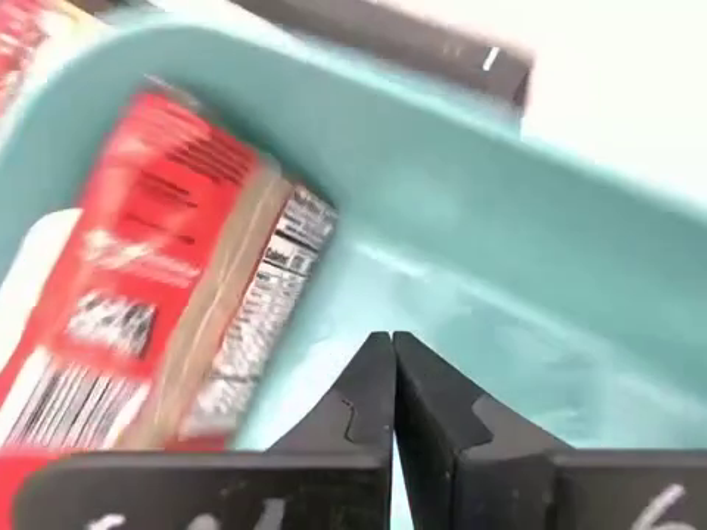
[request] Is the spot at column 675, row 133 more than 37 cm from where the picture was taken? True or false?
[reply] False
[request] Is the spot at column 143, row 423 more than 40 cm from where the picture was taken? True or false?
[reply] False
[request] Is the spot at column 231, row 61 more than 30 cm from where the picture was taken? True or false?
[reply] False
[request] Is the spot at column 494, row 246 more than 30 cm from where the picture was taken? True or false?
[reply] False
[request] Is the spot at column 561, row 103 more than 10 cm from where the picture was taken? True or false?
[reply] True
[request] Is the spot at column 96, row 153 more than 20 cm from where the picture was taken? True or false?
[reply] False
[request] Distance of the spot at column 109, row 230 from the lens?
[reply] 14.2 cm
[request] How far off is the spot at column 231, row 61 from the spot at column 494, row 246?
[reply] 10.4 cm
